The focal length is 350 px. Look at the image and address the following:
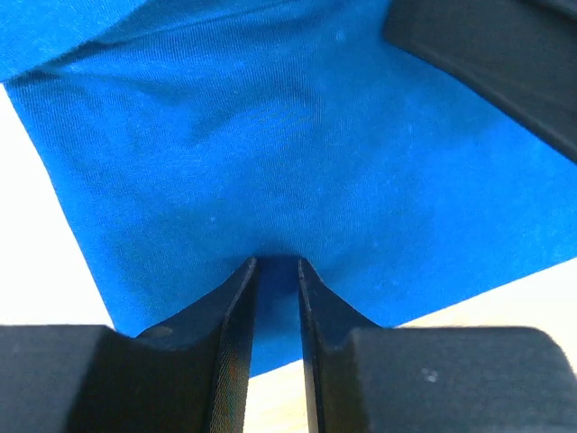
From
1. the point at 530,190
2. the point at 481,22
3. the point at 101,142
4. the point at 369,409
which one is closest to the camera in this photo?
the point at 369,409

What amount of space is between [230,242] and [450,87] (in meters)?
0.104

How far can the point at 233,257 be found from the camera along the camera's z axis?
138mm

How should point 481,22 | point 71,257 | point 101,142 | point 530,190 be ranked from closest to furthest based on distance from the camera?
point 481,22, point 101,142, point 71,257, point 530,190

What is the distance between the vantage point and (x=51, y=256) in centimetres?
13.5

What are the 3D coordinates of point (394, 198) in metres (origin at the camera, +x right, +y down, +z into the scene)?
(0.043, -0.009, 0.146)

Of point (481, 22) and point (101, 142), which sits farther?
point (101, 142)

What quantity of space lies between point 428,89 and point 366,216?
0.054m

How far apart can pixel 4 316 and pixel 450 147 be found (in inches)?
7.50

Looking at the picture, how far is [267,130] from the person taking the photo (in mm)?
124

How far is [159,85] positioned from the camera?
0.366 ft

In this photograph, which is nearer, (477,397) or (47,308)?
(477,397)

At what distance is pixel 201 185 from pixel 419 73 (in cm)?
9.0

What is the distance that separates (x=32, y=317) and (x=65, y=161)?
71 millimetres

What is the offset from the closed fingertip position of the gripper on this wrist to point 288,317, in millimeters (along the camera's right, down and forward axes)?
(5, 23, 5)

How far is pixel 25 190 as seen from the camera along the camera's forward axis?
12.7cm

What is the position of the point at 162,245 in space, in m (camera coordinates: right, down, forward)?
(-0.047, 0.009, 0.130)

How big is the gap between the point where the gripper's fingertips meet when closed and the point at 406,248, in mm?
58

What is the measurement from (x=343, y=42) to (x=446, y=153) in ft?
0.202

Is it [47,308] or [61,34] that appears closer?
[61,34]

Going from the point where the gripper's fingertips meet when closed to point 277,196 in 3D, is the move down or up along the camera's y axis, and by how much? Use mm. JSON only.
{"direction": "up", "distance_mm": 28}

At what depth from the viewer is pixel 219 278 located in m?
0.140

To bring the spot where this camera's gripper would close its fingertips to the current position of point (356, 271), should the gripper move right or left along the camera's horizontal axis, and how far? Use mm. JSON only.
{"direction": "right", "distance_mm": 35}

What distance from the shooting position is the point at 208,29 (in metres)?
0.109

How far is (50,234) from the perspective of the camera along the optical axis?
0.133 metres

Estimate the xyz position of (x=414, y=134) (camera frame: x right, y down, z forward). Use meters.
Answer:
(0.048, -0.034, 0.137)

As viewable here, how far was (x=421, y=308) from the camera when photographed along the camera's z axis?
171 millimetres
